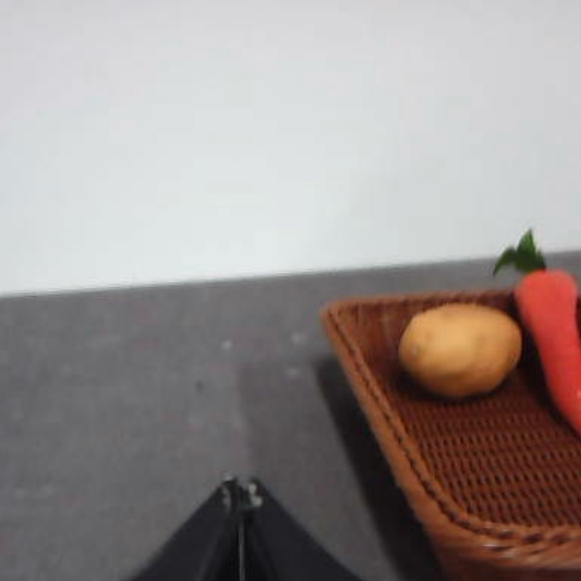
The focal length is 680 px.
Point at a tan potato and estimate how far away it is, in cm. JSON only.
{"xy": [459, 350], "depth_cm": 43.0}
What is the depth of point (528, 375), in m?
0.485
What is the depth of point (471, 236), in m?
0.806
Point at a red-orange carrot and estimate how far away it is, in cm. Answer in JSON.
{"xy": [547, 295], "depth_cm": 47.1}
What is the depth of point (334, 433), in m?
0.454
